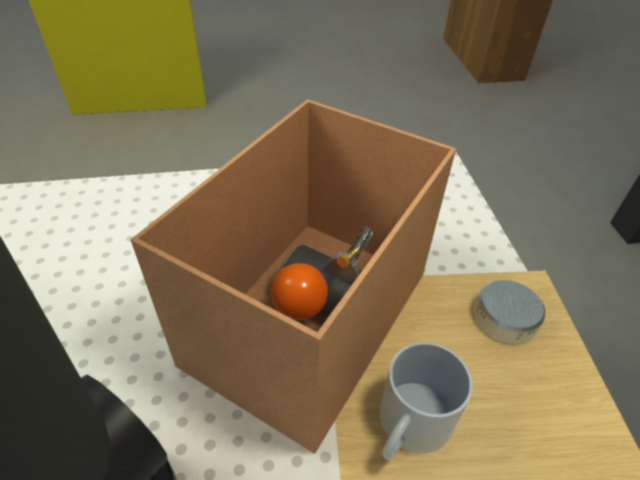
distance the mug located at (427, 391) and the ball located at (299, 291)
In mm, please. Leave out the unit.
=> 196
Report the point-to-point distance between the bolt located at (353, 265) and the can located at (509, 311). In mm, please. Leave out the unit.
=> 218
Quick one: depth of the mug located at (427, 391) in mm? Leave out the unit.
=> 577
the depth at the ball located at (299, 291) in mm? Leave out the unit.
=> 545
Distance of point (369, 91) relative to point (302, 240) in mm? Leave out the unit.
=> 1878
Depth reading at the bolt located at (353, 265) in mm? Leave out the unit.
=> 574
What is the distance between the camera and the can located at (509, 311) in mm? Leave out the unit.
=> 624
